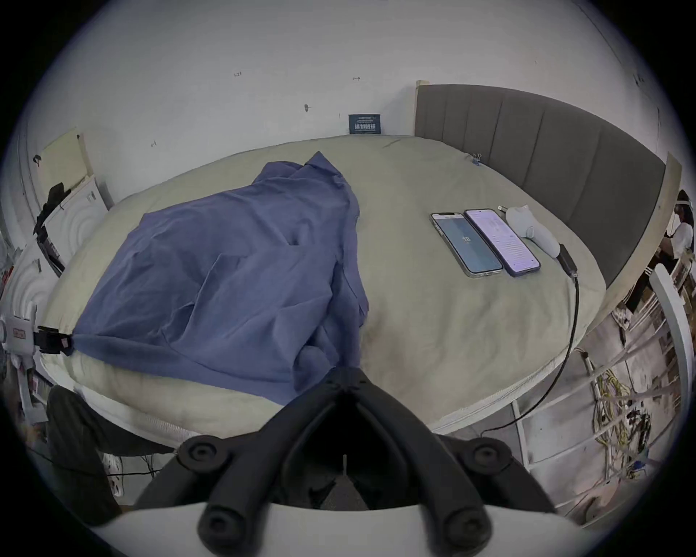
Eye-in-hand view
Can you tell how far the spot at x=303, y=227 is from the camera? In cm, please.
Roughly 30.4 cm.
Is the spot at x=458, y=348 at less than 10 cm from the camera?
no
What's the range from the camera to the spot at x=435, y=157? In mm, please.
Approximately 523 mm.
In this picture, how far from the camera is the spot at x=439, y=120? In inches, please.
Around 25.4 in.
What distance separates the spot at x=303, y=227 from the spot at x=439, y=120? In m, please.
Best guess: 0.815 m.
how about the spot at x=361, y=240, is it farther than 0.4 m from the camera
no
